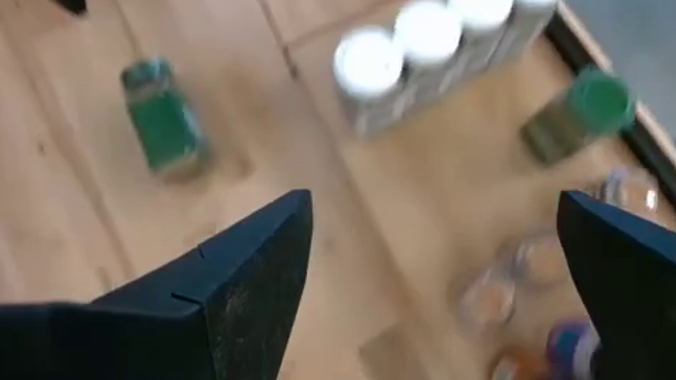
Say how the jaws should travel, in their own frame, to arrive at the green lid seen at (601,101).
right by 12.3 cm, then down by 3.0 cm, then forward by 18.8 cm
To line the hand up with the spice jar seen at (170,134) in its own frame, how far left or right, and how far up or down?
left by 20.2 cm, then down by 8.4 cm
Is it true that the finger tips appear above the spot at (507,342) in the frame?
yes
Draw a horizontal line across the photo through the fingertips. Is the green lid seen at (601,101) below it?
no
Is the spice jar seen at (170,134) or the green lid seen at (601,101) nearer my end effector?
the green lid
